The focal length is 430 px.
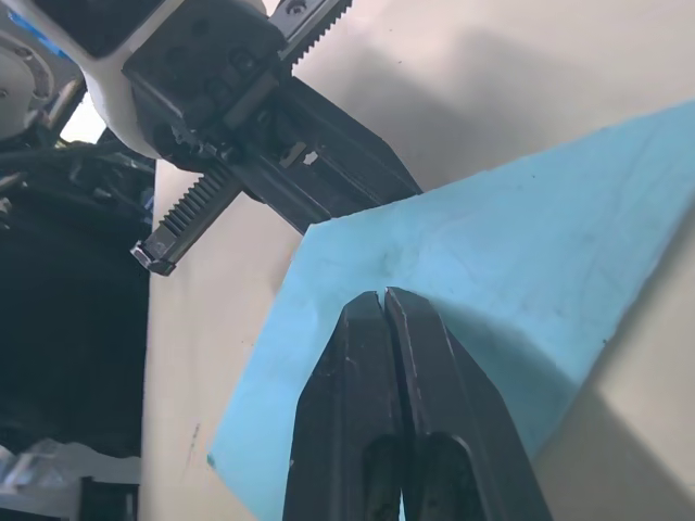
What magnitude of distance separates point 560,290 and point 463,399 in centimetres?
3.2

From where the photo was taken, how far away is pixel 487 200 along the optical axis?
95 mm

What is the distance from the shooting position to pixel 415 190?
0.384 feet

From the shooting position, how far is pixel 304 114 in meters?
0.12

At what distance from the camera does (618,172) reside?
79mm

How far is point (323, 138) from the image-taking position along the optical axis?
0.404ft

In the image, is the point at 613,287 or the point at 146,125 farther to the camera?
the point at 146,125

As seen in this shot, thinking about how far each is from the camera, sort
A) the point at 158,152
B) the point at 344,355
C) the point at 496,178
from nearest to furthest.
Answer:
the point at 344,355 → the point at 496,178 → the point at 158,152

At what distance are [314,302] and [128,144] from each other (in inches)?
2.99

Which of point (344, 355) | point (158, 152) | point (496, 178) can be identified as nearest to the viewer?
point (344, 355)

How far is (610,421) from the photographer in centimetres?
7.4

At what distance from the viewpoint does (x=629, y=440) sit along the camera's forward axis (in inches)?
2.83

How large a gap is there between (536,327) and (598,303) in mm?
11

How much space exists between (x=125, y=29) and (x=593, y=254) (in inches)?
4.74

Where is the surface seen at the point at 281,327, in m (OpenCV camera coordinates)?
(-0.020, 0.021, 0.127)

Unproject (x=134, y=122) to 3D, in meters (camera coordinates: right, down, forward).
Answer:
(-0.062, -0.039, 0.122)

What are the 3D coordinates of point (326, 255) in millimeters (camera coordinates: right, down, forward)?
(-6, 0, 117)

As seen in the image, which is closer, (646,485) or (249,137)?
(646,485)

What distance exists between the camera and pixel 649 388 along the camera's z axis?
0.235 feet

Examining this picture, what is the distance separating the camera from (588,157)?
0.272 feet

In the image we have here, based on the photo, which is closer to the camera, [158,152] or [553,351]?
[553,351]
